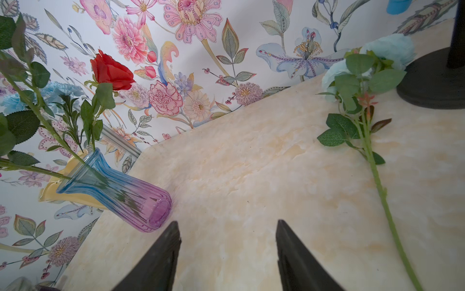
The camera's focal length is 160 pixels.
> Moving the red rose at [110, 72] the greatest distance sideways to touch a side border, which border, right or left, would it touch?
right
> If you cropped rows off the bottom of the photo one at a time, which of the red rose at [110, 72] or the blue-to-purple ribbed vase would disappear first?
the blue-to-purple ribbed vase
